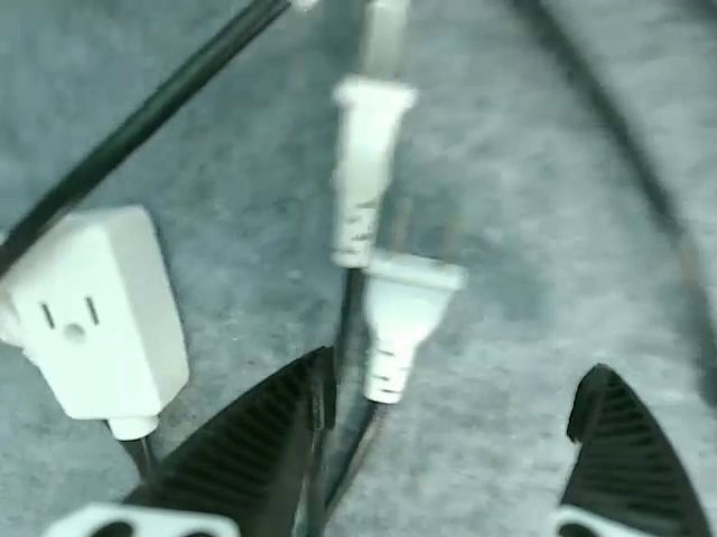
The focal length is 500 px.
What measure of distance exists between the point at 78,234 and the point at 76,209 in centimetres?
1.5

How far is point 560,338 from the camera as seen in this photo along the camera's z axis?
0.132 meters

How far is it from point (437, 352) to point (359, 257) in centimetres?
3.4

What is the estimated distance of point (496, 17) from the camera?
109 millimetres

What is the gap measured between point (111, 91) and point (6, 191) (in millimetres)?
39

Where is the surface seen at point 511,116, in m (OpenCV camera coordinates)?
(0.032, -0.035, 0.115)

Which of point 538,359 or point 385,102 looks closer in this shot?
point 385,102

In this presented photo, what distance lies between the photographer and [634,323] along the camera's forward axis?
130 millimetres

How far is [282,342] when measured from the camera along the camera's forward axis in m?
0.136

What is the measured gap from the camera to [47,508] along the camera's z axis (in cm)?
15.9

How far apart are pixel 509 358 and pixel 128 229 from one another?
10.2cm

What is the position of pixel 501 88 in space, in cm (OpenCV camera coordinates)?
(2.9, -4.0, 11.3)

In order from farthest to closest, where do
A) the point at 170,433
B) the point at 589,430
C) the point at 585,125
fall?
1. the point at 170,433
2. the point at 585,125
3. the point at 589,430

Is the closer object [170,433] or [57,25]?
[57,25]

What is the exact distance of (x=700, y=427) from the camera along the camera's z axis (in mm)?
139

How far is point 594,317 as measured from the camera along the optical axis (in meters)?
0.130

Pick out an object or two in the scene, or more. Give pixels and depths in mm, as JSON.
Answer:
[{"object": "grey carpet", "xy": [539, 168], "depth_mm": 118}, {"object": "outlet socket", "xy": [94, 318], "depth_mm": 122}]

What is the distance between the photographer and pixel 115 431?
0.140 meters
